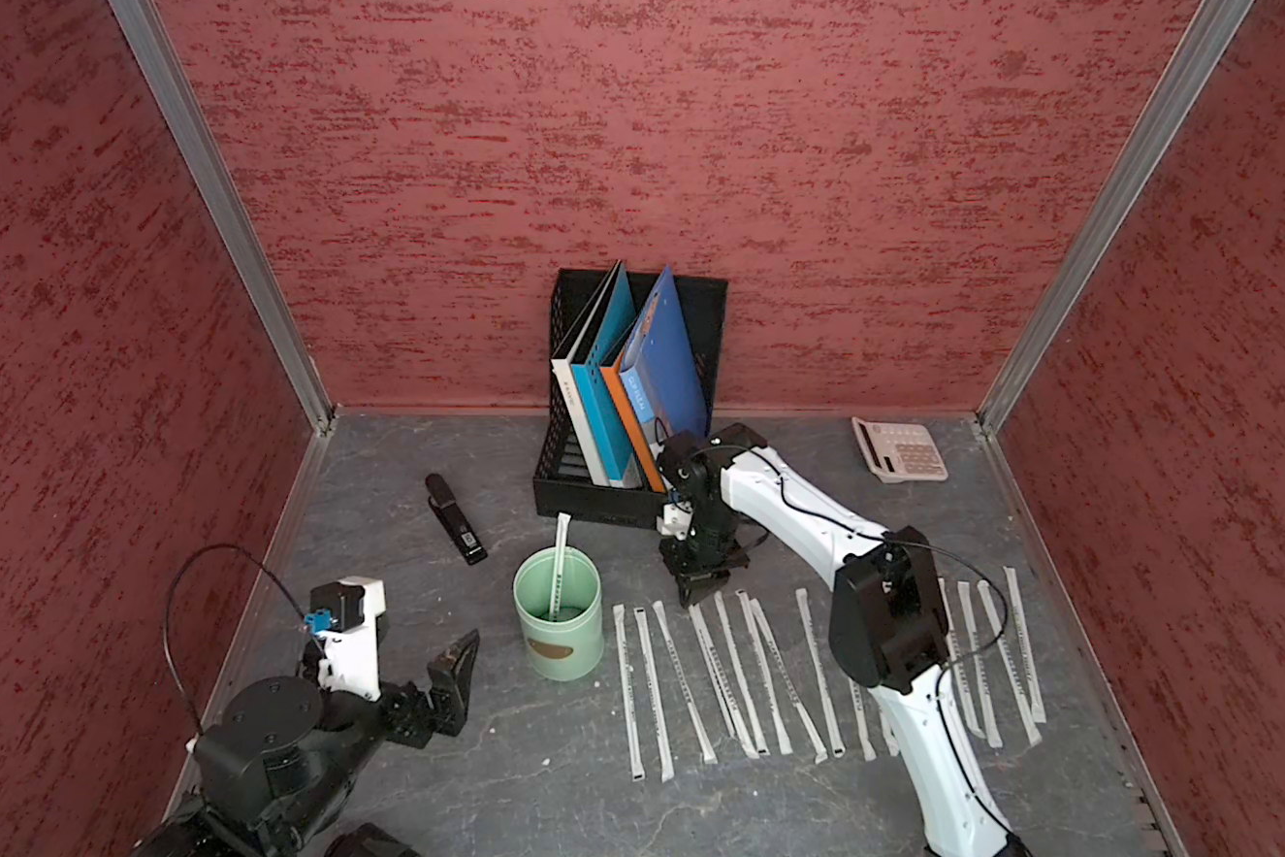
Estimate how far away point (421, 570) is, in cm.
102.8
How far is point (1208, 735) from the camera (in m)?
0.809
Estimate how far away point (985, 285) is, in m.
1.061
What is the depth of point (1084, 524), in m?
1.031
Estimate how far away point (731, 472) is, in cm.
72.3
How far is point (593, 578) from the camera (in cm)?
85.1
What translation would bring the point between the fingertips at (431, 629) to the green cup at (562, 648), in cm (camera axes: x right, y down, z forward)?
10.3, 6.8, 20.9
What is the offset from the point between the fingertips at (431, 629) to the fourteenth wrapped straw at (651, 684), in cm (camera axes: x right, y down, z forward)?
21.2, 13.0, 27.2
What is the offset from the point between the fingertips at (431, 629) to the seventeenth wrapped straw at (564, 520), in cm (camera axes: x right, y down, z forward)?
10.5, -8.8, 20.8
